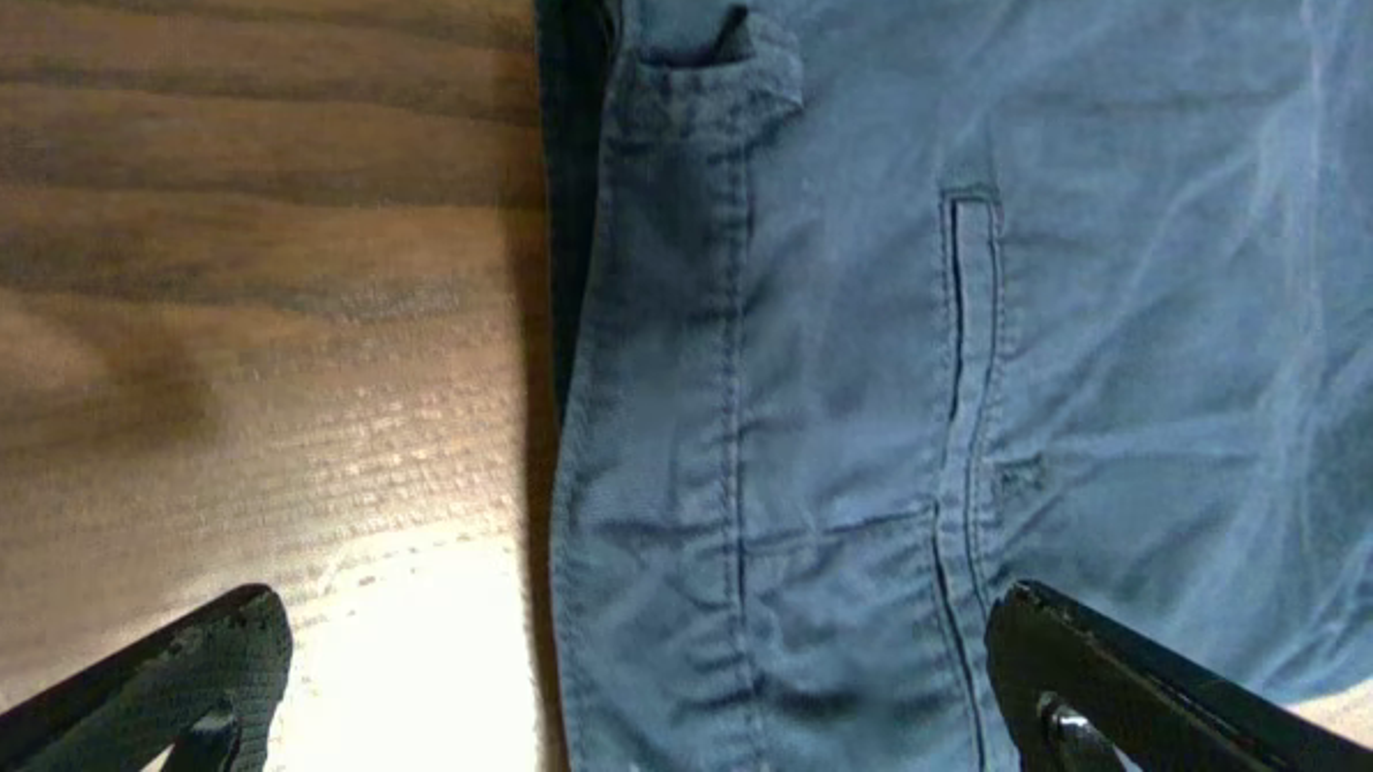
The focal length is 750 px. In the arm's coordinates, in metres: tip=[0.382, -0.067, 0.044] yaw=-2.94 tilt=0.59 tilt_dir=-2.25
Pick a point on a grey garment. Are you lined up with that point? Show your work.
Grey garment: pixel (961, 176)
Going straight down, the gripper lands at: (501, 507)
Error right in the image ~ 0.104 m
Error up in the image ~ 0.069 m
Image right, in the arm's axes = (cos(yaw), sin(yaw)) = (cos(-2.94), sin(-2.94)) = (-0.980, -0.200)
Image up, in the arm's axes = (-sin(yaw), cos(yaw)) = (0.200, -0.980)
Move = error right * image right + error up * image up = 0.104 * (-0.980, -0.200) + 0.069 * (0.200, -0.980) = (-0.088, -0.088) m
Goal = tip + move = (0.382, -0.067) + (-0.088, -0.088) = (0.294, -0.155) m
Distance to move = sqrt((-0.088)**2 + (-0.088)**2) = 0.124 m
Lined up (within 0.02 m)? 0.124 >= 0.02, so no
